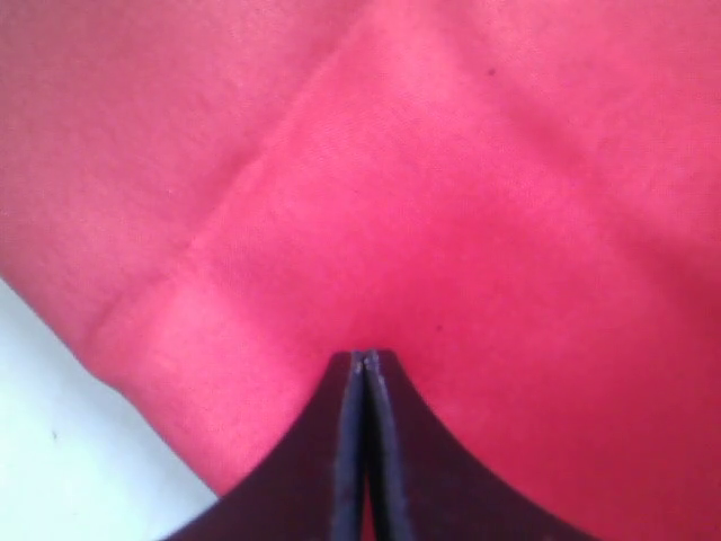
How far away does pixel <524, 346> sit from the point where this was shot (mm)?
130 mm.
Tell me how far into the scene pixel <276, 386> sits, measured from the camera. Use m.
0.130 m.
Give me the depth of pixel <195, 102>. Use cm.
13.8 cm.
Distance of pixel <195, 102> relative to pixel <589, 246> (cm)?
10.2 cm.
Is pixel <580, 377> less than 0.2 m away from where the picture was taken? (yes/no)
Yes.
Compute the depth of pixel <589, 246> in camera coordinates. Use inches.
5.2 in.
